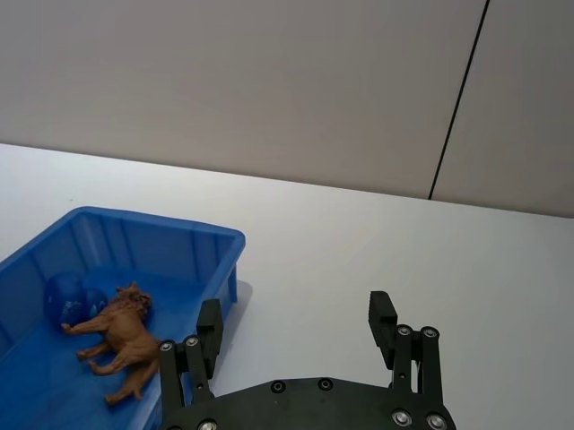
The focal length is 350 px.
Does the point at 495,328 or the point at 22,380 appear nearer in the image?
the point at 22,380

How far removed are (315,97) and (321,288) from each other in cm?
27.9

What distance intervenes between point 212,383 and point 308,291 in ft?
0.446

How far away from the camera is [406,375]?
5.20 inches

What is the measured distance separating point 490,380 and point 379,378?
0.095 m

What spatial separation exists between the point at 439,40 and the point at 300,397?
1.547 ft

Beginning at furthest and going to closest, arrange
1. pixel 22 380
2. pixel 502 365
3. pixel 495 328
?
pixel 495 328 → pixel 502 365 → pixel 22 380

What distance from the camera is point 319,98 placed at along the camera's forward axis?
1.657 feet

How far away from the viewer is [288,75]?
19.56 inches

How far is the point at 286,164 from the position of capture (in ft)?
1.871

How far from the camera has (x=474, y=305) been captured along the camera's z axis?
14.58 inches

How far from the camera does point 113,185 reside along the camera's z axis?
53.1 centimetres

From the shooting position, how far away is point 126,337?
284mm

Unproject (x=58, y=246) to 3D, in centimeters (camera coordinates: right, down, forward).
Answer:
(-21.3, 3.0, 32.9)

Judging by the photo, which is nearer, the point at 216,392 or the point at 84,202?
the point at 216,392

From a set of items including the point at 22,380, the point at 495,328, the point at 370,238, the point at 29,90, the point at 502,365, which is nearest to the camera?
the point at 22,380

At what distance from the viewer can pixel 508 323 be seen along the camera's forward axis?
35.3 centimetres

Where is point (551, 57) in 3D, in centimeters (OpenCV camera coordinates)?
(32.2, -19.2, 42.5)

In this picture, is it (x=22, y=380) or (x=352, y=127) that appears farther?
(x=352, y=127)

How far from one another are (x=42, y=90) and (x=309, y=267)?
531 millimetres

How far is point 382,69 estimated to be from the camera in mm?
470

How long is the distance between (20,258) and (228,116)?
0.342 m

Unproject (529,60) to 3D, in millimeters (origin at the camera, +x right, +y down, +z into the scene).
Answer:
(301, -191, 431)
